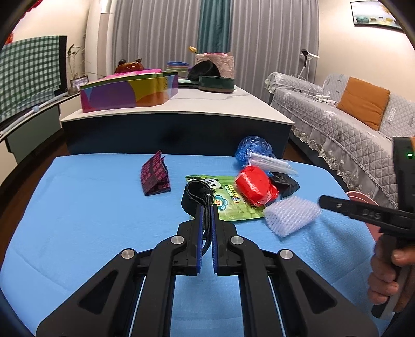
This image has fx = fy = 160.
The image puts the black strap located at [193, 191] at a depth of 134 millimeters.
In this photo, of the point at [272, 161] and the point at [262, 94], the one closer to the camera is the point at [272, 161].
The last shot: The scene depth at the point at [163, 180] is 253 millimeters.
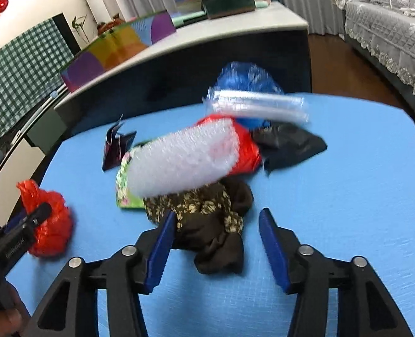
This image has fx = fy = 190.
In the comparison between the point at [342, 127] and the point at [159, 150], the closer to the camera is the point at [159, 150].
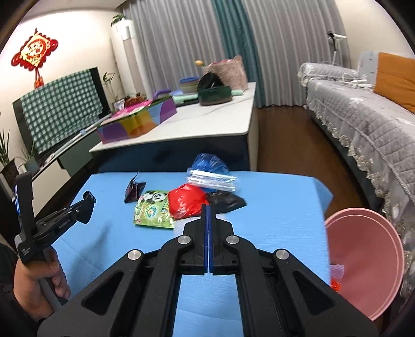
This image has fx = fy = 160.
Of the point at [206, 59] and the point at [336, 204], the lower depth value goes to the point at [336, 204].
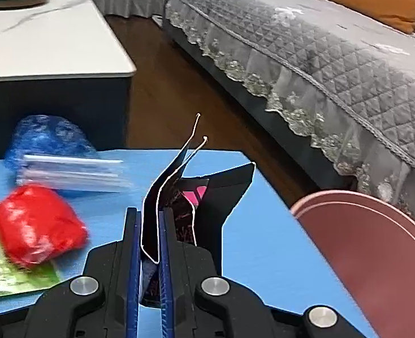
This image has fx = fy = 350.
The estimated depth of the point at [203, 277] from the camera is 84 millimeters.
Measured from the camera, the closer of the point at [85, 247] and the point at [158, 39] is the point at [85, 247].
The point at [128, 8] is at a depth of 1992 millimeters.
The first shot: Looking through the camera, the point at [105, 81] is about 271 millimeters away.
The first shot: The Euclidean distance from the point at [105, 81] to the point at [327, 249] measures 536 millimeters.
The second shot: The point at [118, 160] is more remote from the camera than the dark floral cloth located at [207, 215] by 133 millimeters.
